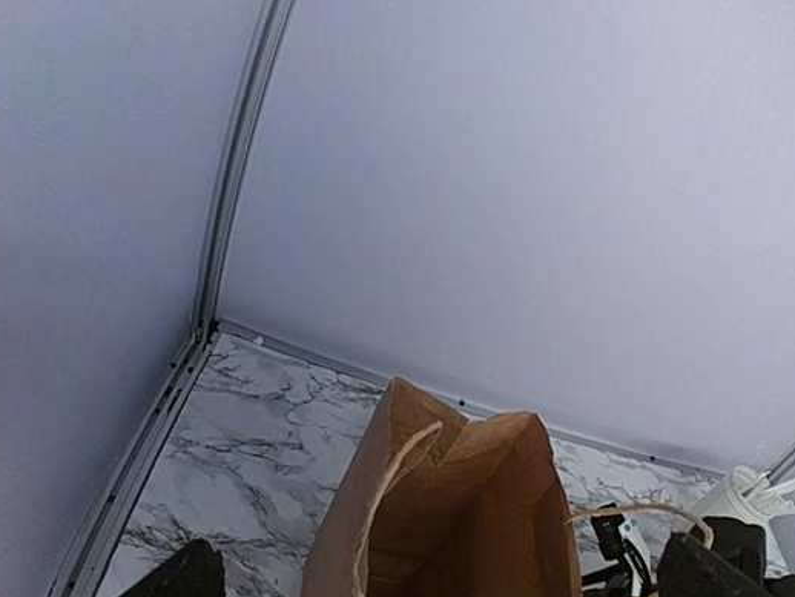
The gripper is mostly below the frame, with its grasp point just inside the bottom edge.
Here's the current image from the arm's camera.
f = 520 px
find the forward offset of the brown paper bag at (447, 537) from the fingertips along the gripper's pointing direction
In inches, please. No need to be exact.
Around 10 inches.

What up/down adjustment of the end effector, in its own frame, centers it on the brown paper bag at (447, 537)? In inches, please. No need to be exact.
Down 12 inches.

